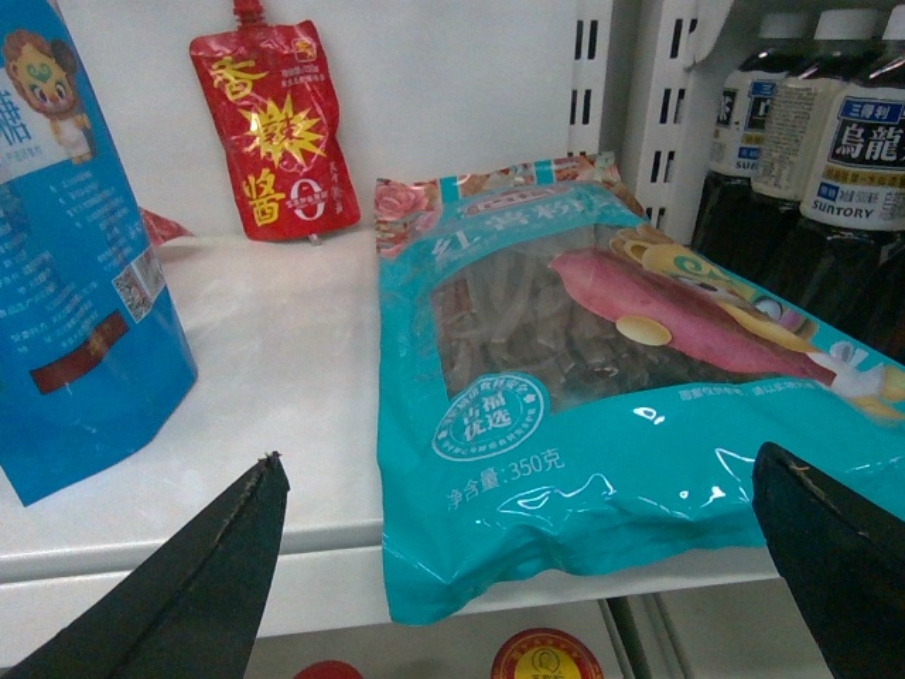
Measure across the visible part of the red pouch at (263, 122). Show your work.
True size ~ 9.2 cm
Opposite edges: (219, 136), (337, 99)
Size in the image = sqrt((337 - 219)**2 + (136 - 99)**2) = 124 px
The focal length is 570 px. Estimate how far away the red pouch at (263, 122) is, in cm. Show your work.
Distance from the camera = focal length * true size / size in the image = 570 * 9.2 / 124 = 42.3 cm
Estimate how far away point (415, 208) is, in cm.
45.2
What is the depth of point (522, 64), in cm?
44.1
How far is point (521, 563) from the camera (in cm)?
16.8
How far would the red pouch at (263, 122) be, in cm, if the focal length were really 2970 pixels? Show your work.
Distance from the camera = focal length * true size / size in the image = 2970 * 9.2 / 124 = 220.4 cm
